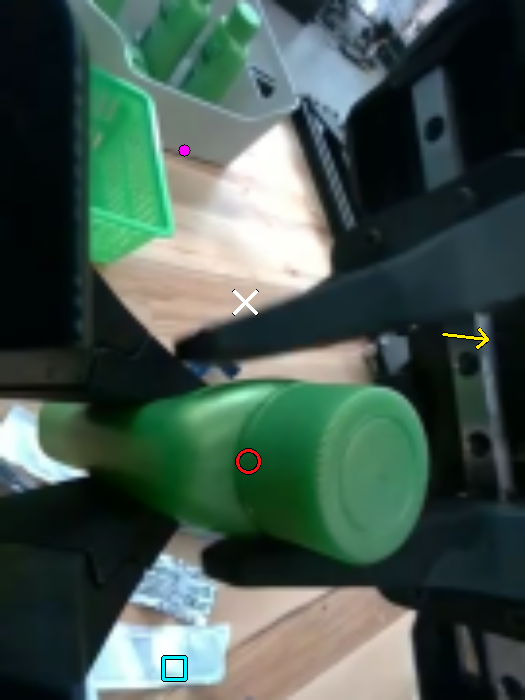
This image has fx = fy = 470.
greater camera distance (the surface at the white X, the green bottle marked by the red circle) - the surface at the white X
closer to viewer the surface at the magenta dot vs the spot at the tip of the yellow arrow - the spot at the tip of the yellow arrow
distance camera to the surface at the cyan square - 227 mm
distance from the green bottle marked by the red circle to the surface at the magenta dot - 407 mm
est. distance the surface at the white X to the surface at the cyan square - 268 mm
